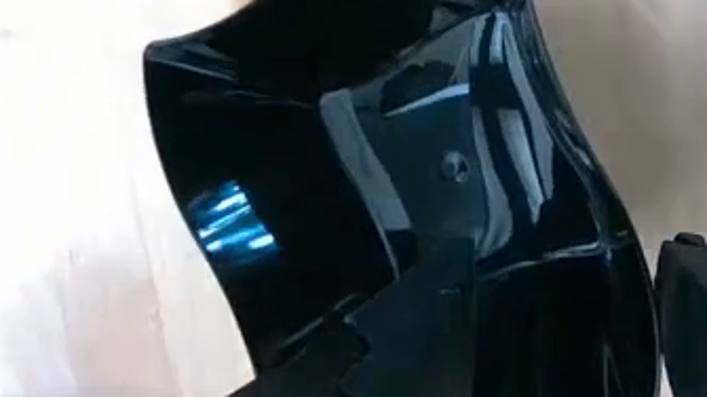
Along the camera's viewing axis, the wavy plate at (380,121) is 12 centimetres out.
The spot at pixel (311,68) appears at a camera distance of 12 centimetres.
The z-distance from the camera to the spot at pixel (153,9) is 19 centimetres.
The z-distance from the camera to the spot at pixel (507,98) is 11 centimetres.
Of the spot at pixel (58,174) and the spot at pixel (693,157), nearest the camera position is the spot at pixel (693,157).
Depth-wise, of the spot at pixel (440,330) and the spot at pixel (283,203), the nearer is the spot at pixel (440,330).
